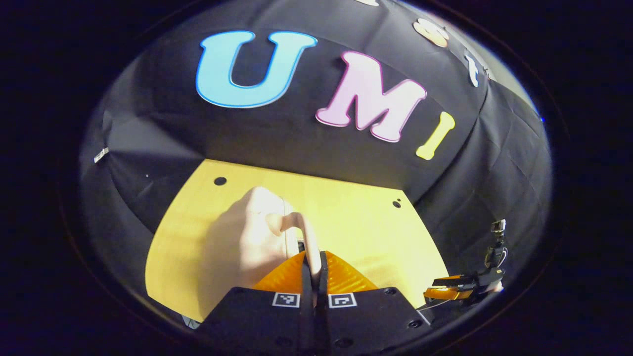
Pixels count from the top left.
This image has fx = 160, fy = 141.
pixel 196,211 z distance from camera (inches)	16.1
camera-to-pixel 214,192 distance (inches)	19.8
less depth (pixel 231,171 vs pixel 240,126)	pixel 240,126
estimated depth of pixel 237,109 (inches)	16.2
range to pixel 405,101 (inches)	17.6
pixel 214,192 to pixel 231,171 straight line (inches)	5.9
